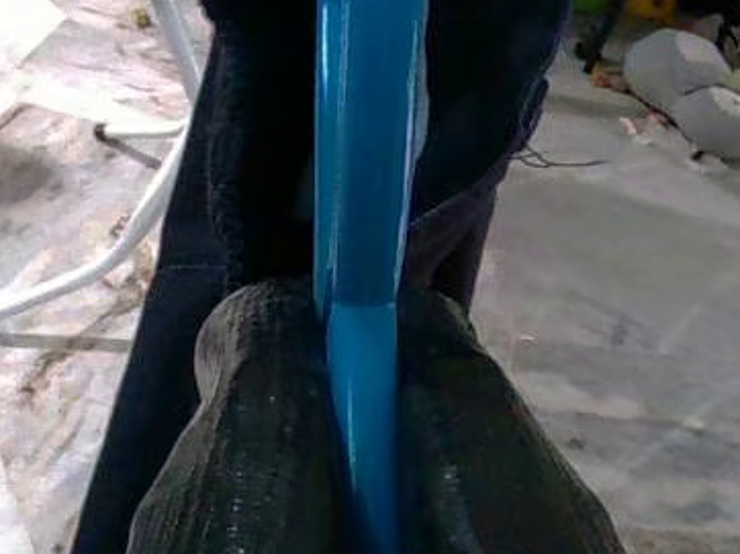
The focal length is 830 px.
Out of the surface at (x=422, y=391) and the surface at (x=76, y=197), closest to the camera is the surface at (x=422, y=391).
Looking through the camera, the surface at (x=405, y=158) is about 73 mm away.
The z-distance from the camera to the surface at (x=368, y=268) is 75 mm.
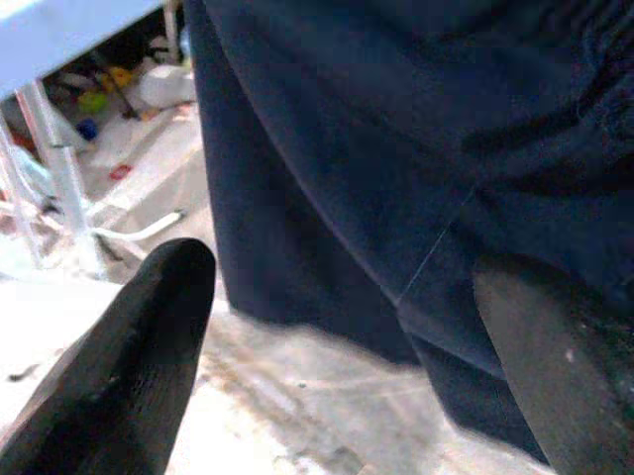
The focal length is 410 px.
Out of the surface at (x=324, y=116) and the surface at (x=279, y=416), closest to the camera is the surface at (x=324, y=116).
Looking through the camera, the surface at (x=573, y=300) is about 69 mm away.
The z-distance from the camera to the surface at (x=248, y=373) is 890 mm.
